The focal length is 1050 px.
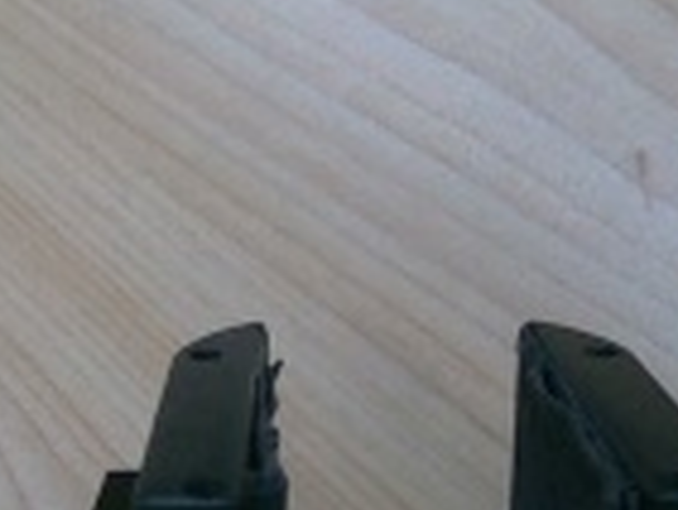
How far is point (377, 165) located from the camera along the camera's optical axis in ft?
0.545

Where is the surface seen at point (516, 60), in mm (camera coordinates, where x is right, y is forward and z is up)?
(28, 170, 31)

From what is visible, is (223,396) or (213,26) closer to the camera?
(223,396)

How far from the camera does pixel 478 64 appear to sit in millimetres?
171

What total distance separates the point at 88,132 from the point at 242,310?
0.040 meters

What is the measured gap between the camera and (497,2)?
17.4 cm

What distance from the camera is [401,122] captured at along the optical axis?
0.168 m

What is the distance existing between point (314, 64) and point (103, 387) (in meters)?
0.062

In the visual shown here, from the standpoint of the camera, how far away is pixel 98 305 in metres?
0.162

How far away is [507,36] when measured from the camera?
172 mm

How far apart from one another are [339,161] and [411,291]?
0.95 inches

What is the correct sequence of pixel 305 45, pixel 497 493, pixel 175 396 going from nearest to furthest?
pixel 175 396 → pixel 497 493 → pixel 305 45

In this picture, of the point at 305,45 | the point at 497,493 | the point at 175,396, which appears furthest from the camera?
the point at 305,45

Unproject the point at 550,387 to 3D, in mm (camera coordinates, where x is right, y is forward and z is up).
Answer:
(19, 93, -12)

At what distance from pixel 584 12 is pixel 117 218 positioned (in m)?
0.082

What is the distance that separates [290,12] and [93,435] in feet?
0.248

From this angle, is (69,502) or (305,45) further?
(305,45)

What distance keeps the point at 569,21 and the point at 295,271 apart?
2.36 inches

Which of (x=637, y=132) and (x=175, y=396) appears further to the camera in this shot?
(x=637, y=132)

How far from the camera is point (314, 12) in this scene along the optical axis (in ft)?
0.575

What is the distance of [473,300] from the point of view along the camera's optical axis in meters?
0.159

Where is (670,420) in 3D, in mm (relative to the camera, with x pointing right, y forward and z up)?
(26, 82, -13)

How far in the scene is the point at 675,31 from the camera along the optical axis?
0.558 ft
